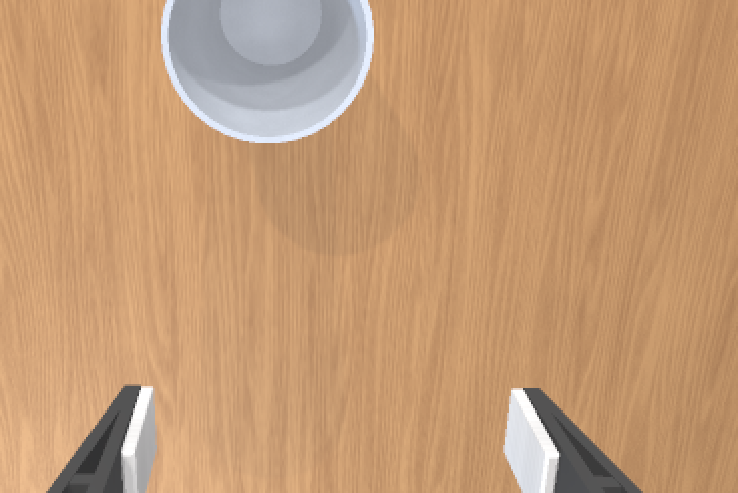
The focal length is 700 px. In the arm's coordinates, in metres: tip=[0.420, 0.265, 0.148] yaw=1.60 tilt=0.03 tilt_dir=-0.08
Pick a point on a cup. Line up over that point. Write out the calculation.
Cup: pixel (266, 35)
Where the gripper would land: (301, 132)
Gap right in the picture ≈ -0.017 m
Gap up in the picture ≈ 0.029 m
Picture right, in the arm's axes = (cos(yaw), sin(yaw)) = (cos(1.60), sin(1.60)) = (-0.029, 1.000)
Picture up, in the arm's axes = (-sin(yaw), cos(yaw)) = (-1.000, -0.029)
Move = gap right · picture right + gap up · picture up = -0.017 · (-0.029, 1.000) + 0.029 · (-1.000, -0.029) = (-0.029, -0.018) m
Goal = tip + move = (0.420, 0.265) + (-0.029, -0.018) = (0.391, 0.247) m
Length of the move = √((-0.029)² + (-0.018)²) = 0.034 m
Already lined up (within 0.02 m)? 0.034 ≥ 0.02, so no
